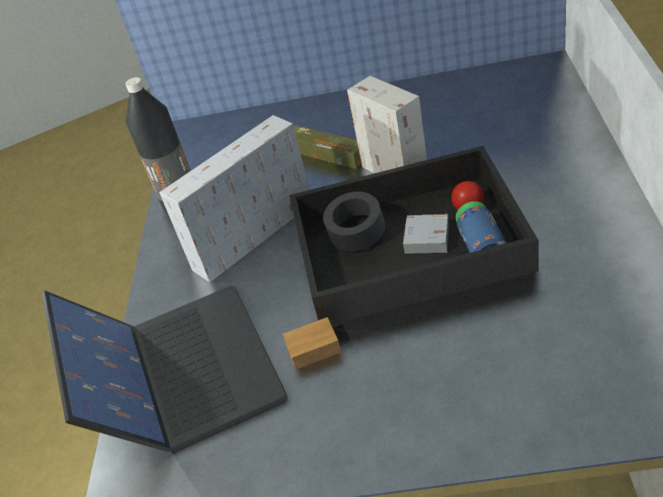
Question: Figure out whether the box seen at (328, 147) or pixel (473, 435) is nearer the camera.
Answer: pixel (473, 435)

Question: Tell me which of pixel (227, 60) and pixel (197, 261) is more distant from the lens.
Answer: pixel (227, 60)

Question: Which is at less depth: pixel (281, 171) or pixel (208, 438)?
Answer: pixel (208, 438)

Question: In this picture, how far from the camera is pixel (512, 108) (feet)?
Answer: approx. 5.8 feet

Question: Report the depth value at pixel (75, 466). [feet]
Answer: approx. 7.5 feet

